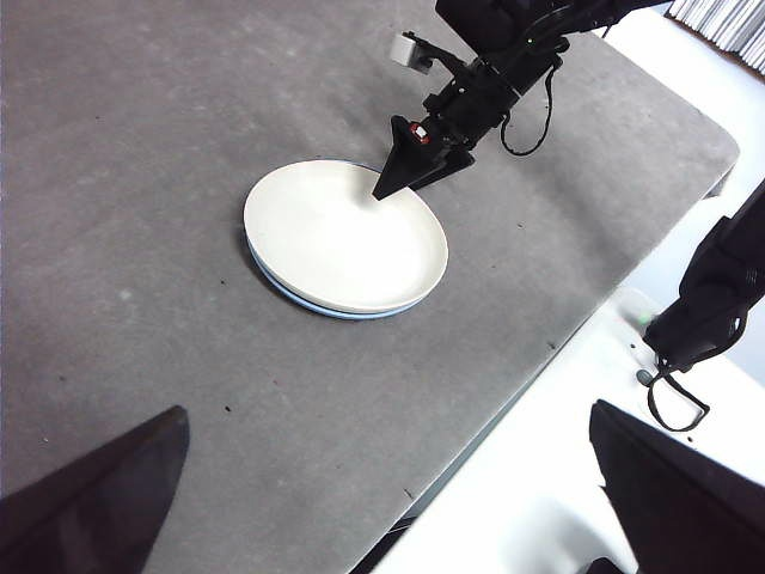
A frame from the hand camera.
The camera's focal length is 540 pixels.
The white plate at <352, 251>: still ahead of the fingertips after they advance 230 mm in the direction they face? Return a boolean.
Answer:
True
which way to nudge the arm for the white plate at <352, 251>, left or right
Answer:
Left.
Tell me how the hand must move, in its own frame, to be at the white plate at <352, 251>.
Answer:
41 mm to the left / 86 mm down / 417 mm forward.
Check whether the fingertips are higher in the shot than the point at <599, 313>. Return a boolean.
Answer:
False.
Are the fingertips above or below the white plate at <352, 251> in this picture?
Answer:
Below.
